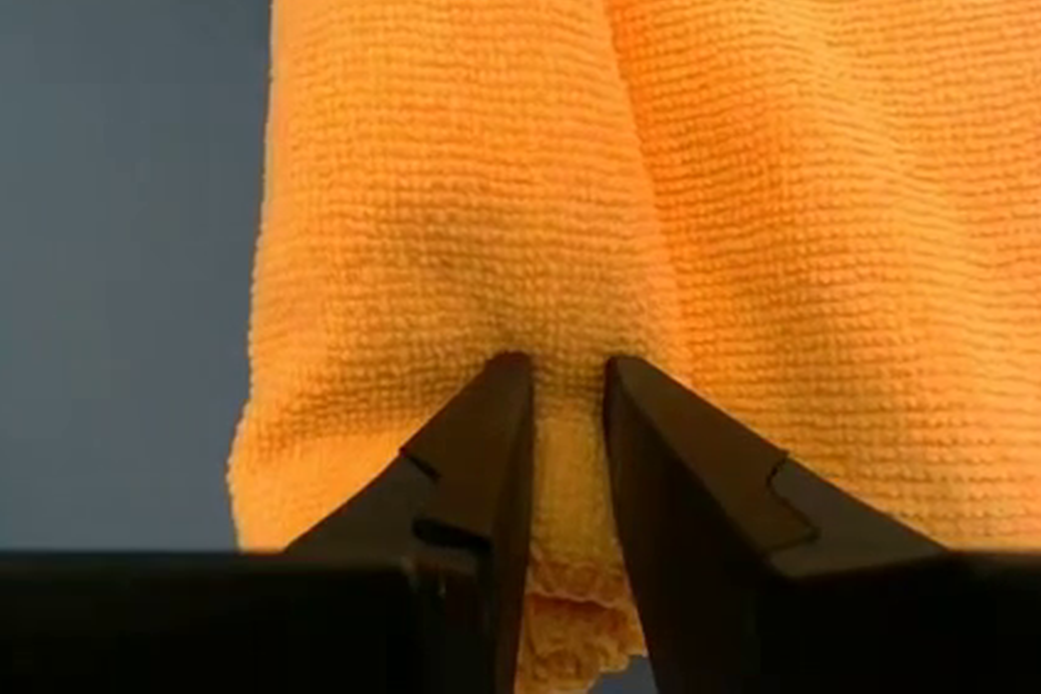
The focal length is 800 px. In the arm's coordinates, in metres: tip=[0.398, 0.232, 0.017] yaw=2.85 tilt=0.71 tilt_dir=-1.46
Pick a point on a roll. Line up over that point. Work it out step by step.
Roll: pixel (557, 340)
Where the gripper would land: (565, 391)
Error right in the picture ≈ 0.000 m
Error up in the picture ≈ 0.005 m
Picture right, in the arm's axes = (cos(yaw), sin(yaw)) = (cos(2.85), sin(2.85)) = (-0.958, 0.287)
Picture up, in the arm's axes = (-sin(yaw), cos(yaw)) = (-0.287, -0.958)
Move = error right × picture right + error up × picture up = 0.000 × (-0.958, 0.287) + 0.005 × (-0.287, -0.958) = (-0.001, -0.005) m
New position = tip + move = (0.398, 0.232) + (-0.001, -0.005) = (0.397, 0.227) m
Length of the move = √((-0.001)² + (-0.005)²) = 0.005 m
Lined up to begin with (within 0.02 m)? 0.005 < 0.02, so yes
